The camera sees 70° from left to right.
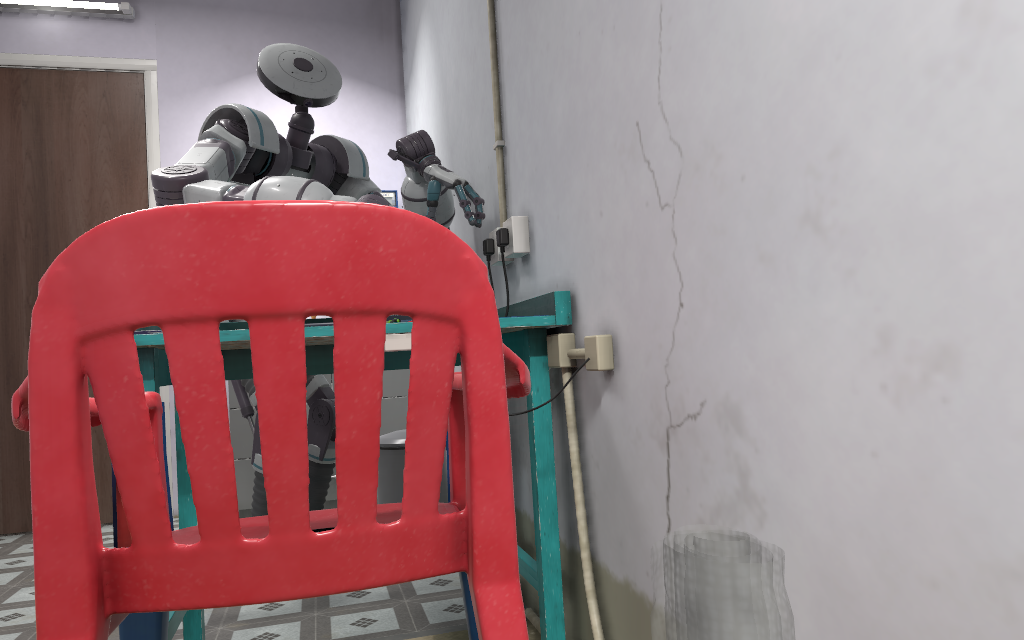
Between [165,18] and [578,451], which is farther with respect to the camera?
[165,18]

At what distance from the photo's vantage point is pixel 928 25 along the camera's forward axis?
57.6 cm

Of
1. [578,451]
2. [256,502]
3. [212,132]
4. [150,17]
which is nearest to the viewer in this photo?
[578,451]

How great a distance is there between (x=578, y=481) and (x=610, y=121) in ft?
2.137

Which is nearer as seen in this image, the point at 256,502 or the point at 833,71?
the point at 833,71

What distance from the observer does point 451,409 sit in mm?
1126

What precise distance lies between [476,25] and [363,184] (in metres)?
0.602

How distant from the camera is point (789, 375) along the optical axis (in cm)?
76.5

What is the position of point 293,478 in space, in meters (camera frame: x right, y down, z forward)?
(-0.216, 0.157, 0.719)

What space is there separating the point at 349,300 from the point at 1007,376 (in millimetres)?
550

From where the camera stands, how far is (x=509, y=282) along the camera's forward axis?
1.834m

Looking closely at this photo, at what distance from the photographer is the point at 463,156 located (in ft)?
7.550

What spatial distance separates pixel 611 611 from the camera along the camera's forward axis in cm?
127.4

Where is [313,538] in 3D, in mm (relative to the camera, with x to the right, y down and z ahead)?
(-199, 220, 731)

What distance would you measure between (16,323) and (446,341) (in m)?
3.093

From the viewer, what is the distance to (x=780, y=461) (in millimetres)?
787

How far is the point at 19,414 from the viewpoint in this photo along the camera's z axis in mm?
715

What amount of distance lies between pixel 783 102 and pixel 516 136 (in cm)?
101.8

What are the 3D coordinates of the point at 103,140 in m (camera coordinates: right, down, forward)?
(-1.807, -0.794, 3.218)

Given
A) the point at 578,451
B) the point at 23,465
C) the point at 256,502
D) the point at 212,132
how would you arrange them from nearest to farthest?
the point at 578,451
the point at 212,132
the point at 256,502
the point at 23,465

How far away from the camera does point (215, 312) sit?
2.235ft

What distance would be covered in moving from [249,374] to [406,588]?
766mm

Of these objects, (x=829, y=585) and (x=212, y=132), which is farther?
(x=212, y=132)
